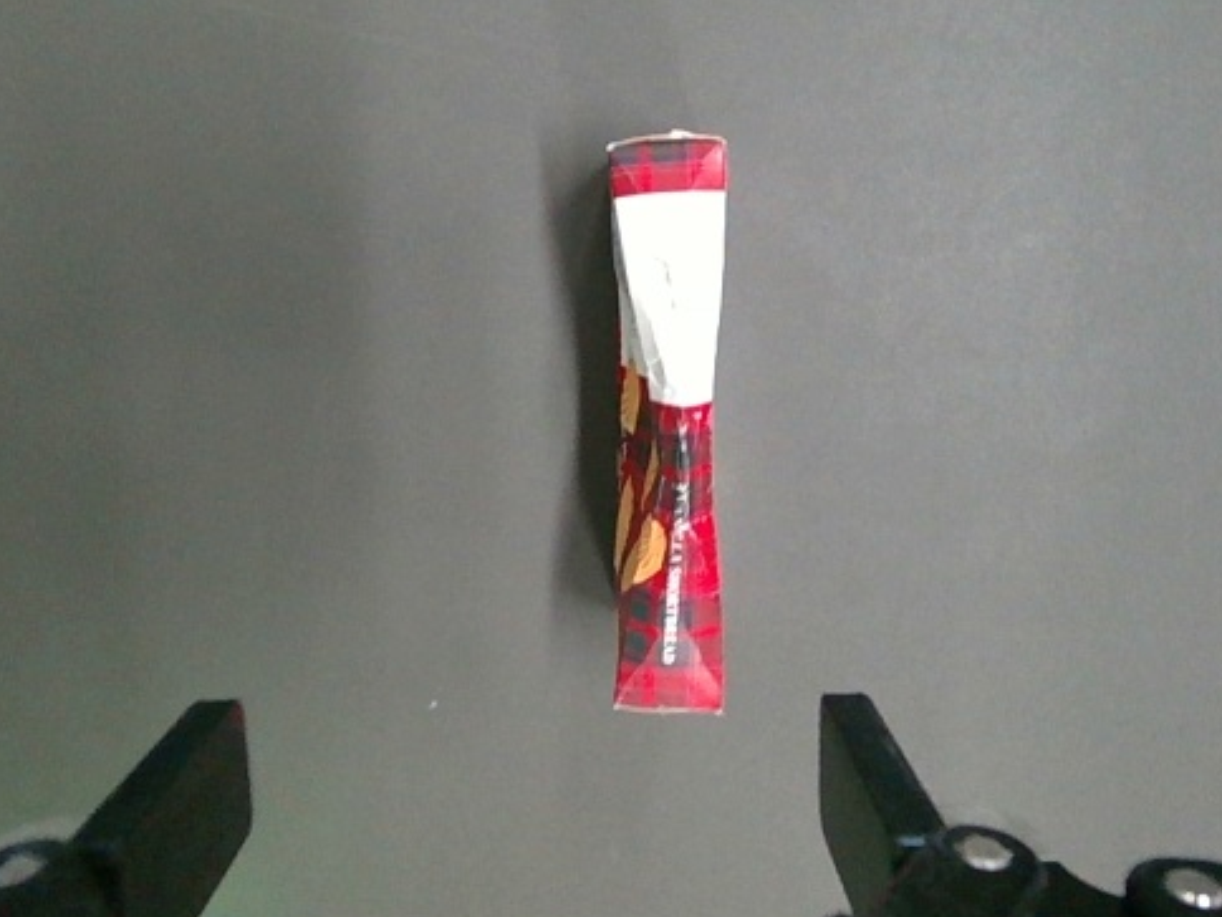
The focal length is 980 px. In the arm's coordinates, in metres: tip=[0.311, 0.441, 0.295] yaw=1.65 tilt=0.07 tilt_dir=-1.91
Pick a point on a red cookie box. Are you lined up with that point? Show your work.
Red cookie box: pixel (670, 435)
Where the gripper would land: (610, 418)
Gap right in the picture ≈ 0.026 m
Gap up in the picture ≈ 0.012 m
Picture right, in the arm's axes = (cos(yaw), sin(yaw)) = (cos(1.65), sin(1.65)) = (-0.079, 0.997)
Picture up, in the arm's axes = (-sin(yaw), cos(yaw)) = (-0.997, -0.079)
Move = gap right · picture right + gap up · picture up = 0.026 · (-0.079, 0.997) + 0.012 · (-0.997, -0.079) = (-0.014, 0.025) m
Goal = tip + move = (0.311, 0.441) + (-0.014, 0.025) = (0.297, 0.466) m
Length of the move = √((-0.014)² + 0.025²) = 0.029 m
Lined up (within 0.02 m)? 0.029 ≥ 0.02, so no
